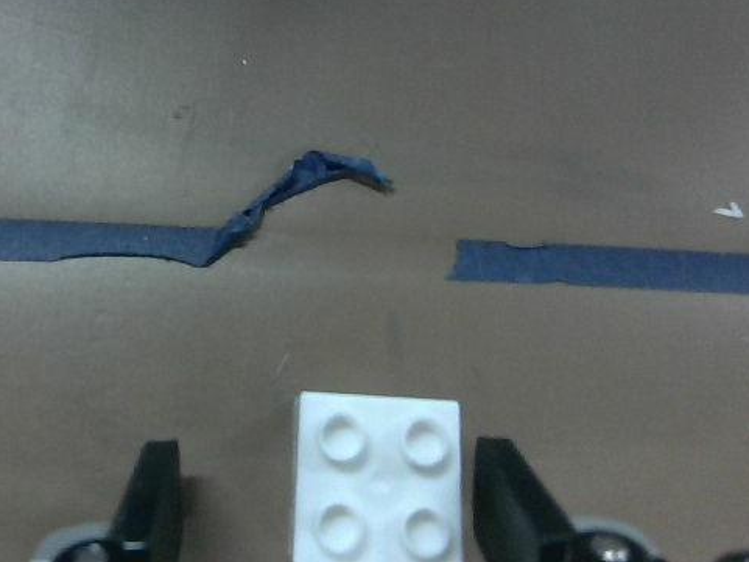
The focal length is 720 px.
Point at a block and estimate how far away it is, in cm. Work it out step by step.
Location: (379, 456)
Endpoints: (296, 482), (460, 487)
Size in pixels = √((460 − 296)² + (487 − 482)²) = 164 px
Actual size ≈ 3.2 cm
Depth = focal length × actual size ÷ size in pixels = 720 × 3.2 ÷ 164 = 14.0 cm
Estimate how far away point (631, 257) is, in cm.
17.5
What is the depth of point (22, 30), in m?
0.190
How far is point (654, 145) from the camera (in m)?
0.184
